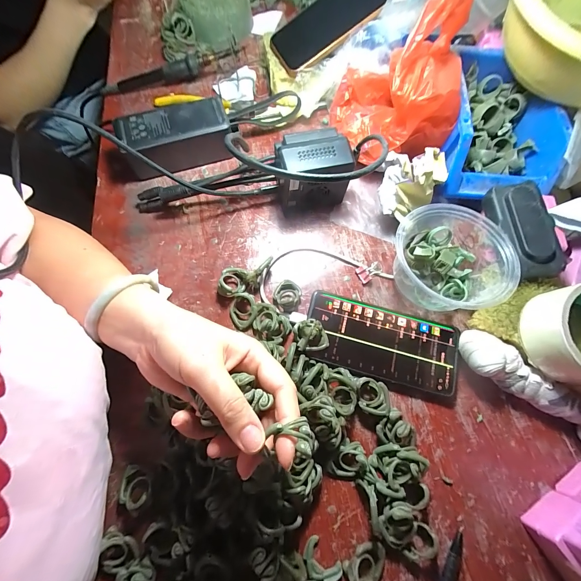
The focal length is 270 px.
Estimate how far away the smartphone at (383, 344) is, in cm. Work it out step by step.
Edge pixels: (307, 317), (457, 358)
True size parallel to the image plane ≈ 16.6 cm
Apparent size = √((457 - 307)² + (358 - 317)²) = 156 px
Depth = focal length × true size / apparent size = 270 × 16.6 / 156 = 28.7 cm
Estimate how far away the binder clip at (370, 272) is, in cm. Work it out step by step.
Edge pixels: (357, 276), (378, 264)
True size parallel to the image plane ≈ 2.9 cm
Apparent size = √((378 - 357)² + (276 - 264)²) = 24 px
Depth = focal length × true size / apparent size = 270 × 2.9 / 24 = 32.6 cm
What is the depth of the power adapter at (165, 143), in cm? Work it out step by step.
Edge pixels: (123, 153), (230, 127)
True size parallel to the image plane ≈ 13.7 cm
Apparent size = √((230 - 123)² + (153 - 127)²) = 110 px
Depth = focal length × true size / apparent size = 270 × 13.7 / 110 = 33.6 cm
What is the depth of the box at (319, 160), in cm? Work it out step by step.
Edge pixels: (315, 129), (315, 208)
True size parallel to the image plane ≈ 9.1 cm
Apparent size = 208 - 129 = 79 px
Depth = focal length × true size / apparent size = 270 × 9.1 / 79 = 31.1 cm
